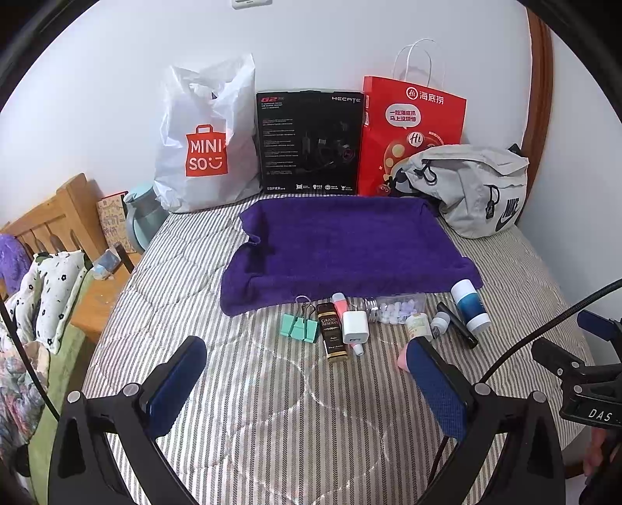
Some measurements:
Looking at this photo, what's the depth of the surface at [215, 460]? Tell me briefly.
From where the picture was taken, the surface at [215, 460] is about 169 millimeters away.

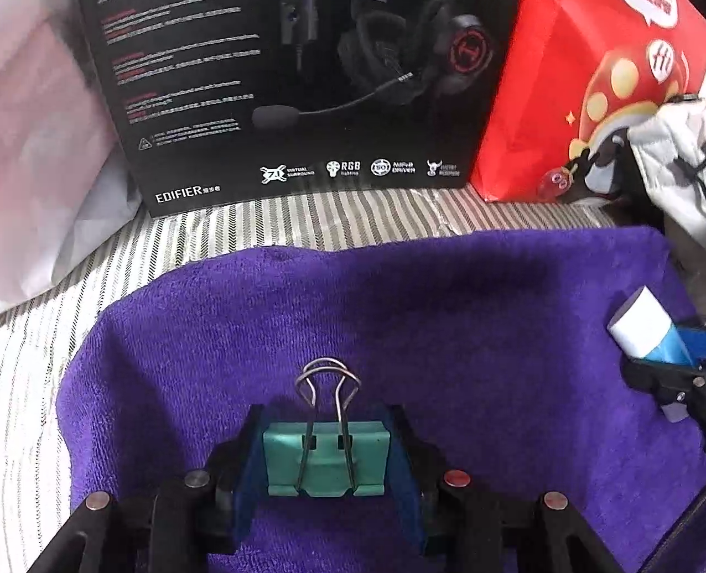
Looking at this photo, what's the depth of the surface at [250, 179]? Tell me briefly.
From where the picture was taken, the surface at [250, 179] is about 184 millimeters away.

